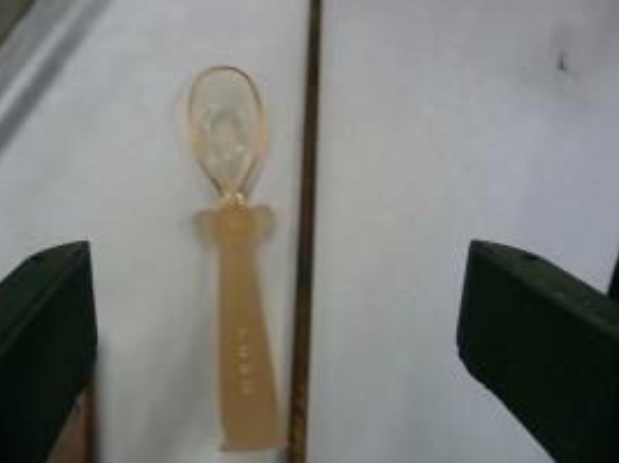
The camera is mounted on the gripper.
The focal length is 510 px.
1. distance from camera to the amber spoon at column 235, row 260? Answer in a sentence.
Seen from the camera, the amber spoon at column 235, row 260 lies at a depth of 0.166 m.
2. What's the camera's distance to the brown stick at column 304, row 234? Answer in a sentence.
The brown stick at column 304, row 234 lies at roughly 0.185 m from the camera.
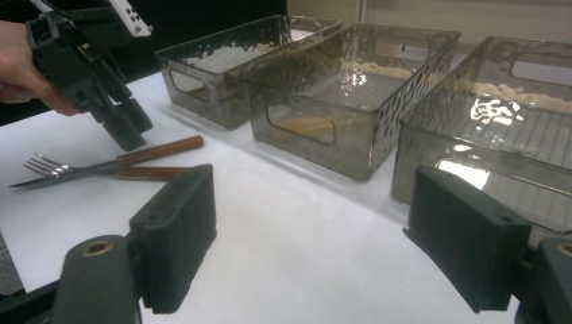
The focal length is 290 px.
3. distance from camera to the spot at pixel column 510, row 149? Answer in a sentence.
Seen from the camera, the spot at pixel column 510, row 149 lies at a depth of 0.304 m.
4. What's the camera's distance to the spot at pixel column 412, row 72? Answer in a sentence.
The spot at pixel column 412, row 72 lies at roughly 0.449 m from the camera.
